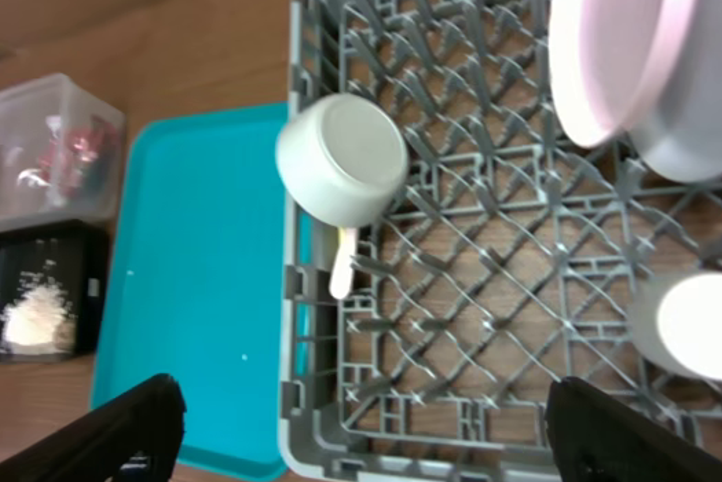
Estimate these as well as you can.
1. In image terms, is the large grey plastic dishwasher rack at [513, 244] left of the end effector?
no
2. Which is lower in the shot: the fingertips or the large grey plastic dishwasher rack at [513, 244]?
the fingertips
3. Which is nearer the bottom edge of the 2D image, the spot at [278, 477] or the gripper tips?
the spot at [278, 477]
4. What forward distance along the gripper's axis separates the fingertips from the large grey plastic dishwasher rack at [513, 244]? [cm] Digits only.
28.8
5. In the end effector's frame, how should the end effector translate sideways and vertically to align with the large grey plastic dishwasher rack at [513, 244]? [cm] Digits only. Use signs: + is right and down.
(13.1, 10.0)
